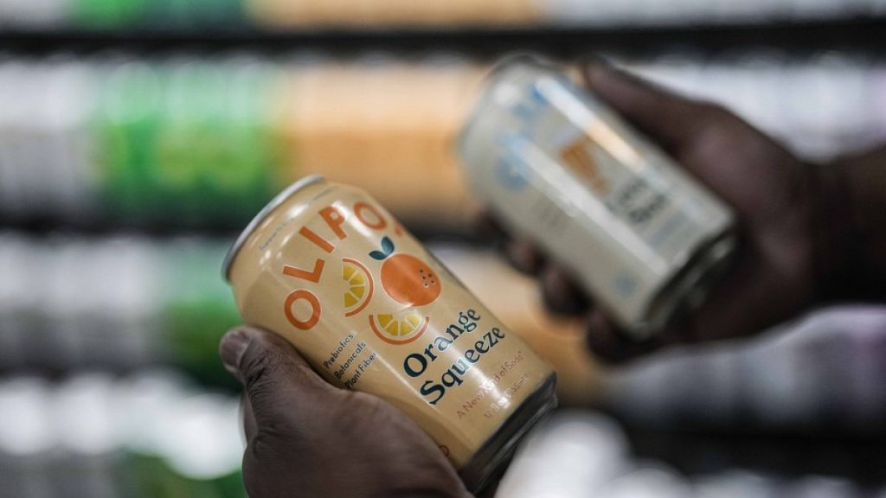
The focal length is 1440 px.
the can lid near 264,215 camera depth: 0.54 m.
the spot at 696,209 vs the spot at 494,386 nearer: The spot at 494,386.
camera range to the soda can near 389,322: 0.53 m.
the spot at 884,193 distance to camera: 0.72 m.
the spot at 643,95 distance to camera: 0.69 m.
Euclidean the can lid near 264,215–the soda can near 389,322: 0.06 m.
